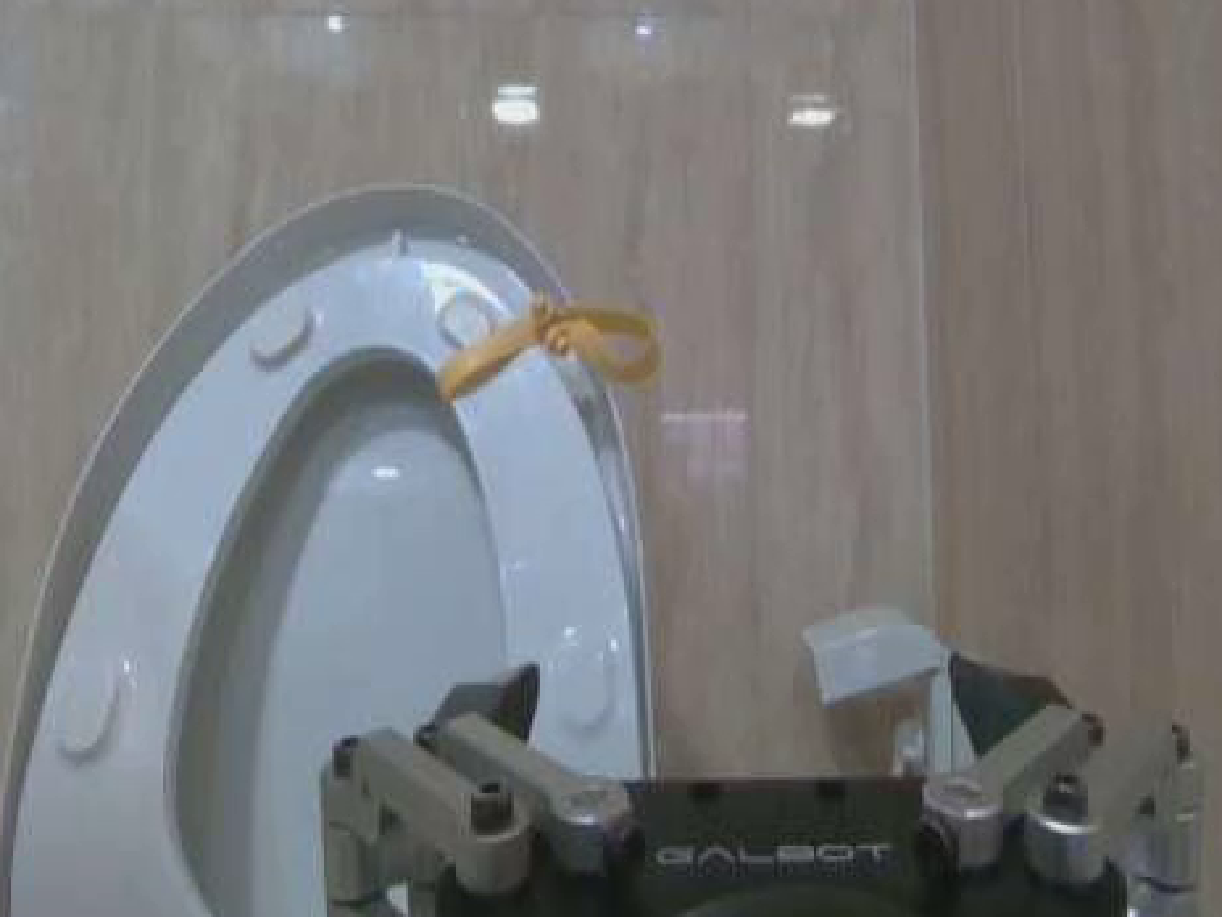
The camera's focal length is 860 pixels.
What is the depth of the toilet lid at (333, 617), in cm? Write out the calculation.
Physical size ≈ 38.7 cm
Opposite edges: (38, 617), (641, 617)
Apparent size = 641 − 38 = 603 px
Depth = focal length × physical size ÷ apparent size = 860 × 38.7 ÷ 603 = 55.2 cm
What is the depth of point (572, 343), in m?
0.56
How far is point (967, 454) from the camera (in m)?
0.83
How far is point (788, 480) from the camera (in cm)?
92.9
